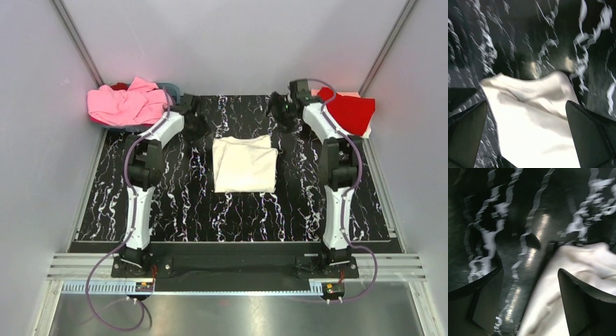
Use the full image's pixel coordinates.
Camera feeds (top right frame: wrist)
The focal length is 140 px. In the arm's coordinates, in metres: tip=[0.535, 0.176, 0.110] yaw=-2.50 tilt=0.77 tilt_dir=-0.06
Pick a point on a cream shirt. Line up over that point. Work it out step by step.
Cream shirt: at (533, 119)
Spot straight below the gripper: (561, 79)
Offset right in the image ≈ -0.038 m
Offset up in the image ≈ -0.080 m
Image right, in the arm's axes = (cos(yaw), sin(yaw)) = (cos(-2.50), sin(-2.50)) = (-0.801, -0.598)
Image up, in the arm's axes = (-sin(yaw), cos(yaw)) = (0.598, -0.801)
Move = offset right * image right + offset up * image up = -0.038 * (-0.801, -0.598) + (-0.080) * (0.598, -0.801) = (-0.017, 0.087) m
Target = tip + move = (0.535, 0.176) + (-0.017, 0.087) = (0.518, 0.263) m
Distance to move = sqrt((-0.017)^2 + 0.087^2) = 0.089 m
Lined up before the move (within 0.02 m)? 0.089 >= 0.02, so no
